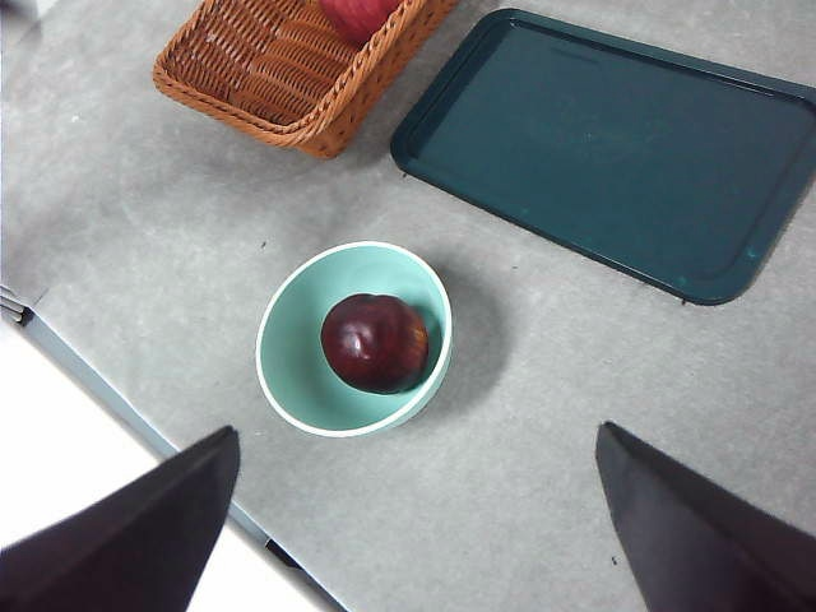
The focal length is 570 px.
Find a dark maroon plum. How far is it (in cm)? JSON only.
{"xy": [375, 342], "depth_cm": 32.3}
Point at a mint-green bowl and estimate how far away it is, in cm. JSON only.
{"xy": [287, 370], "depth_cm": 34.9}
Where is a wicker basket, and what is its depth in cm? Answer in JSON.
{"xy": [274, 78], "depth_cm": 50.7}
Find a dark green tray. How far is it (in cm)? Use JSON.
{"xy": [612, 145], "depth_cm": 39.1}
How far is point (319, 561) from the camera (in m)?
0.34
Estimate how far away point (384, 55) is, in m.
0.43
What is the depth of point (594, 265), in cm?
36.5
